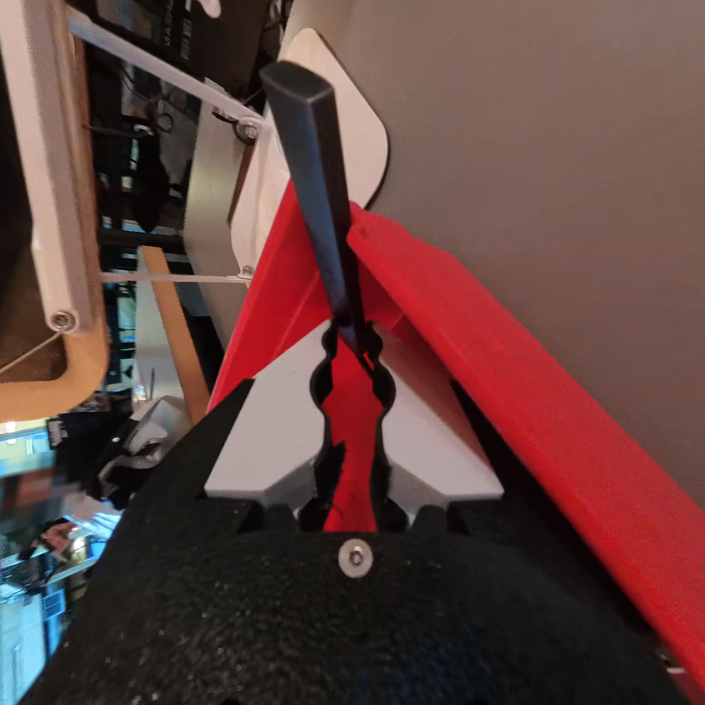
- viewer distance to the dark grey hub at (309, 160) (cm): 7.3
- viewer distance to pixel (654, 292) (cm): 11.1
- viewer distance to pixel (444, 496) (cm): 6.3
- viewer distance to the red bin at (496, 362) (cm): 7.3
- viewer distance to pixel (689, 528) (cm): 7.9
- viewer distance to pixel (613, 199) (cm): 11.7
